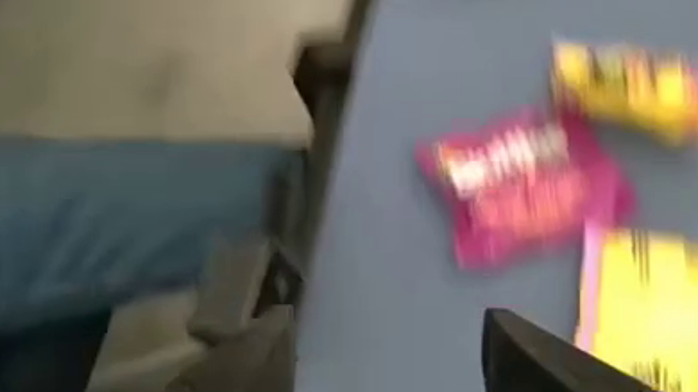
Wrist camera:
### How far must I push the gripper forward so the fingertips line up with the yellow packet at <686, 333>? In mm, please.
roughly 97 mm

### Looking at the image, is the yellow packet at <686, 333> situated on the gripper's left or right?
right

